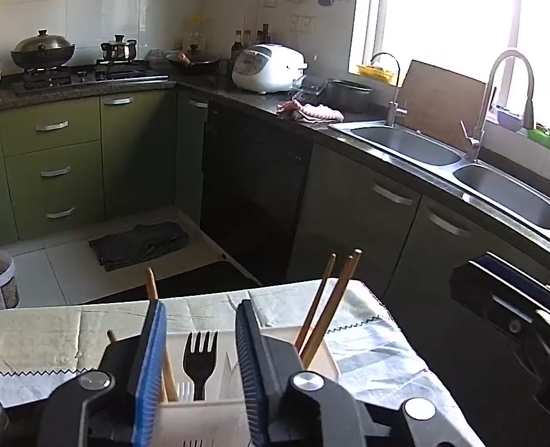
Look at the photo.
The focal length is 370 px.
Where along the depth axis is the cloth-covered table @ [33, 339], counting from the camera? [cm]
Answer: 38.4 centimetres.
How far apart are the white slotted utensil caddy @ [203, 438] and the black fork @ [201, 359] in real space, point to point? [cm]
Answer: 6.4 centimetres.
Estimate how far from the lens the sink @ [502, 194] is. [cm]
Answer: 106.3 centimetres.
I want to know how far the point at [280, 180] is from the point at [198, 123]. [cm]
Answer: 56.2 centimetres.
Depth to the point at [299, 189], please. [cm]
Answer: 126.0 centimetres.
